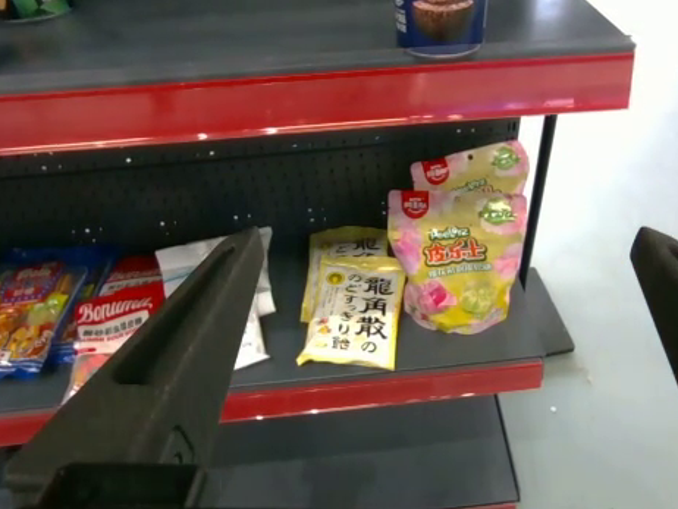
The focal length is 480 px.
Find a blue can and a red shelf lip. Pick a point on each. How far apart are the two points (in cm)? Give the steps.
Blue can: at (440, 21), depth ≈ 32.5 cm
Red shelf lip: at (185, 112), depth ≈ 33.6 cm
Difference across the image ≈ 18.7 cm
Depth difference = 33.6 − 32.5 = 1.1 cm
Straight-line distance = √(difference across the image² + depth difference²) = √(18.7² + 1.1²) = 18.7 cm
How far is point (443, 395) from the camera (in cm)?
66.5
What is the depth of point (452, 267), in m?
0.628
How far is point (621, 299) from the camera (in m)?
1.354
